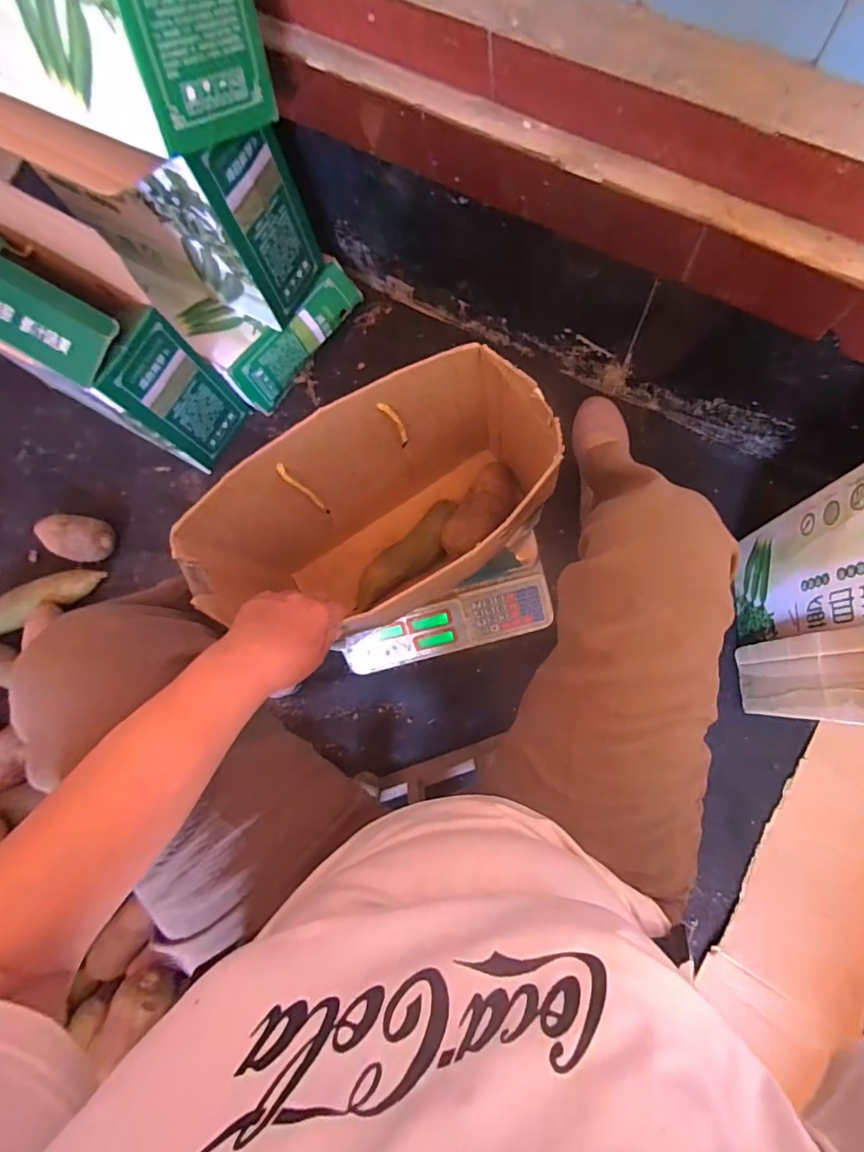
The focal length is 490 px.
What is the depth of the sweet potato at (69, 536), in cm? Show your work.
Opposite edges: (32, 533), (115, 543)
Actual size ≈ 13.6 cm
Size in the image = √((115 - 32)² + (543 - 533)²) = 84 px
Depth = focal length × actual size / size in the image = 490 × 13.6 / 84 = 79.3 cm
